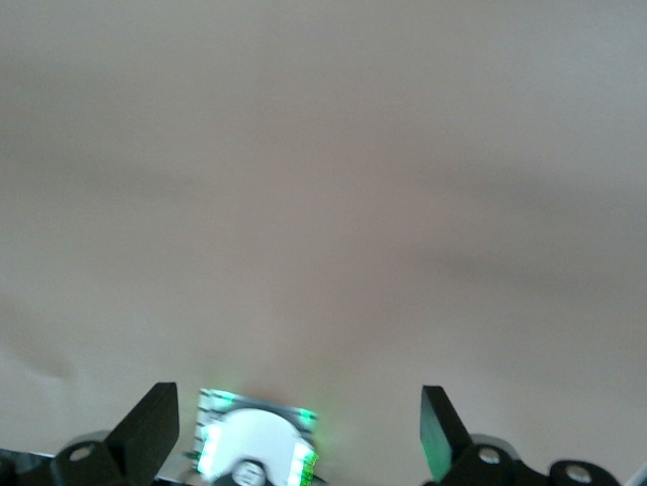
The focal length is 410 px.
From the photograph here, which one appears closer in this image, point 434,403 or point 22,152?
point 434,403

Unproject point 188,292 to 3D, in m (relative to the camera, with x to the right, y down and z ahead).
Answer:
(-0.198, 0.072, 0.609)

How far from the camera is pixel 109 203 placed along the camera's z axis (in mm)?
554

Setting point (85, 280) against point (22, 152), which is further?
point (85, 280)

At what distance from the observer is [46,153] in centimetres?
52.9

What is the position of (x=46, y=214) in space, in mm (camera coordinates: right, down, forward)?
(-380, -40, 569)

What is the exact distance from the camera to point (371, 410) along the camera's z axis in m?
0.69

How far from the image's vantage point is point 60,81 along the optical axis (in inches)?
19.21

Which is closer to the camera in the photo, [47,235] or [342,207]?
[342,207]

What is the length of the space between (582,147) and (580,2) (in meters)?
0.15

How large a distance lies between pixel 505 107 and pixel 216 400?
624 mm

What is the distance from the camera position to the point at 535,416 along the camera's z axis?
66.8 cm

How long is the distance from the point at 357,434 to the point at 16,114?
0.69m

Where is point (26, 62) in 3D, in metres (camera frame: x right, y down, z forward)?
(-0.344, -0.209, 0.481)

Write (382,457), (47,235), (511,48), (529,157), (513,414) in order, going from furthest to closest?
(382,457) > (513,414) > (47,235) > (529,157) > (511,48)

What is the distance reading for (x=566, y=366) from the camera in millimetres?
618

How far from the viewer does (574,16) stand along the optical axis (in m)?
0.42

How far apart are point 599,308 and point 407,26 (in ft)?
1.50

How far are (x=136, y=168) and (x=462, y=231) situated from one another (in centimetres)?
42.7

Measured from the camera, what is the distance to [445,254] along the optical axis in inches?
21.64

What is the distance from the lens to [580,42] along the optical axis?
427 millimetres

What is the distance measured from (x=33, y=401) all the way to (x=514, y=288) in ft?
2.72

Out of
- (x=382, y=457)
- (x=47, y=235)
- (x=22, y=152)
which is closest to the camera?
(x=22, y=152)
